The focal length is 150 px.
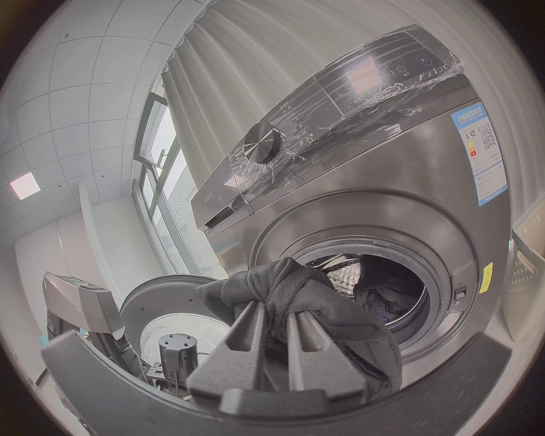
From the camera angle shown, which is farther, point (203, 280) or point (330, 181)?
point (203, 280)

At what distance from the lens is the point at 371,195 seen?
0.511ft

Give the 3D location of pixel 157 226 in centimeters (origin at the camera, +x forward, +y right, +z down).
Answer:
(267.0, -244.8, 18.2)

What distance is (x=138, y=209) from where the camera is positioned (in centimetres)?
270.9

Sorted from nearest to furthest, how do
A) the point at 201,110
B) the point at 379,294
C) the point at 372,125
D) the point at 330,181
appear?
the point at 372,125
the point at 330,181
the point at 379,294
the point at 201,110

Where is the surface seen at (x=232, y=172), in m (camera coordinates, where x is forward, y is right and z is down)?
(0.257, -0.072, -0.083)

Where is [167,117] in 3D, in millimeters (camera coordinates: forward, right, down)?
(1520, -1448, -1398)

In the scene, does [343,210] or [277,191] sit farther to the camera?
[277,191]

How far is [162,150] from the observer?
165.8cm

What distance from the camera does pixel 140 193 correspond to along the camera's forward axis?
2.71 metres

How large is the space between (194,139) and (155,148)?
5.512 feet

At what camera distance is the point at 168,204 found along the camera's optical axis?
2.16 meters

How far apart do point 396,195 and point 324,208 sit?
9.3cm

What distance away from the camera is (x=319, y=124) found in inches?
6.06

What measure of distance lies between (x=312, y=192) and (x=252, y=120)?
2.553 feet

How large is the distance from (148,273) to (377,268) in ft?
12.59

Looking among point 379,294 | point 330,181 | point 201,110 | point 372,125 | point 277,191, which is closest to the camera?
point 372,125

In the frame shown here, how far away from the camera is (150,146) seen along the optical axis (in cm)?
195.5

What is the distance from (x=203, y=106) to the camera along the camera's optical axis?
35.28 inches

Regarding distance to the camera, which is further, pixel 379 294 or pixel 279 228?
pixel 379 294

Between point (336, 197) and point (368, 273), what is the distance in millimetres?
361

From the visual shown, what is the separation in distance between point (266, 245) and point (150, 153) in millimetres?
3108

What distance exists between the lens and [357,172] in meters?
0.15
